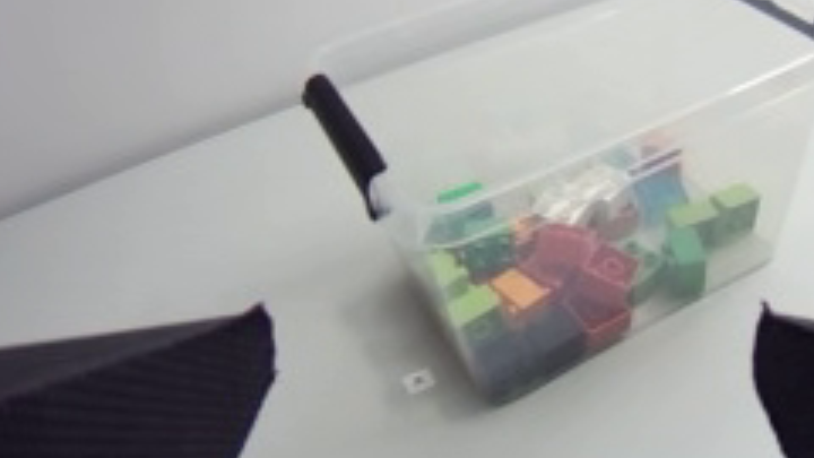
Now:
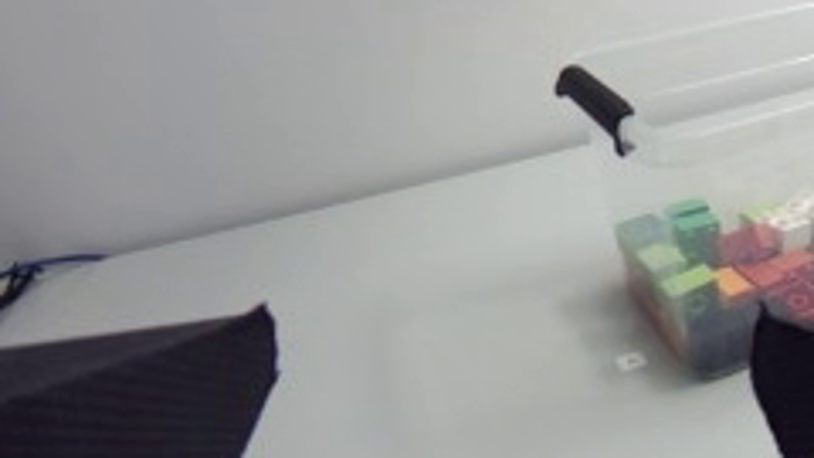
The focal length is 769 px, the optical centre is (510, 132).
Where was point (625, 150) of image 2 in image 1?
[379, 214]
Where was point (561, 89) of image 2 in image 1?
[307, 102]
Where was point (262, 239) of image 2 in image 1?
[34, 231]
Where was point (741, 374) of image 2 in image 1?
[536, 393]
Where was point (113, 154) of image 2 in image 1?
out of view
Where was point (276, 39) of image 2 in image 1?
[16, 13]
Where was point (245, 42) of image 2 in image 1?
out of view
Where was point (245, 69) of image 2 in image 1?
out of view
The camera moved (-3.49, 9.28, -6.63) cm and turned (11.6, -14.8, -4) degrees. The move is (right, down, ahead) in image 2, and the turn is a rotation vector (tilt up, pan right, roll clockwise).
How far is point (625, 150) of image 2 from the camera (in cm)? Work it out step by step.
Match in image 1: (379, 214)
Lens distortion: small
Without the rotation = (379, 214) rotated by (-11.6, 14.8, 4) degrees = (567, 373)
Shift in y = 373 − 150 = 223 px
Pixels from centre = 373 − 132 = 241 px
Depth = (focal length × move down − pixels from centre × move ahead) ÷ shift = (769 × 9.28 − 241 × (-6.63)) ÷ 223 = (7136.32 − (-1597.83)) ÷ 223 = 8734.15 ÷ 223 = 39.2 cm
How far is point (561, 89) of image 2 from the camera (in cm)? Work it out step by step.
Match in image 1: (307, 102)
Lens distortion: small
Without the rotation = (307, 102) rotated by (-11.6, 14.8, 4) degrees = (507, 251)
Shift in y = 251 − 89 = 162 px
Pixels from centre = 251 − 132 = 119 px
Depth = (focal length × move down − pixels from centre × move ahead) ÷ shift = (769 × 9.28 − 119 × (-6.63)) ÷ 162 = (7136.32 − (-788.97)) ÷ 162 = 7925.29 ÷ 162 = 48.9 cm
